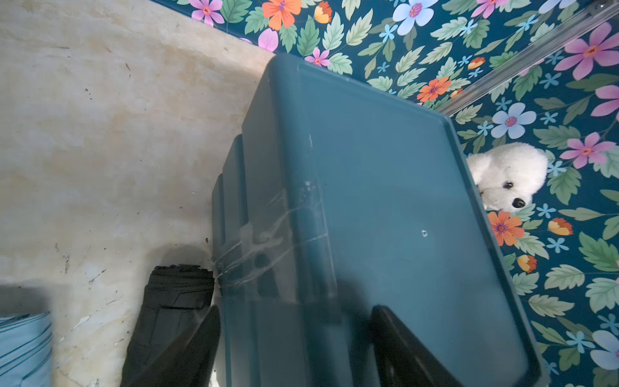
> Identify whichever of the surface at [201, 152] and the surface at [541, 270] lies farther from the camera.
The surface at [541, 270].
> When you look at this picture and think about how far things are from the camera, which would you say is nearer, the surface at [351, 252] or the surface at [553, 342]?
The surface at [351, 252].
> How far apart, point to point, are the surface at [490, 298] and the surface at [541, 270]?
59.1 centimetres.
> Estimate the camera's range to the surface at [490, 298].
15.1 centimetres.
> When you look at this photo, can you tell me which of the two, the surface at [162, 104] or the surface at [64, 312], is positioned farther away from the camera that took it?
The surface at [162, 104].
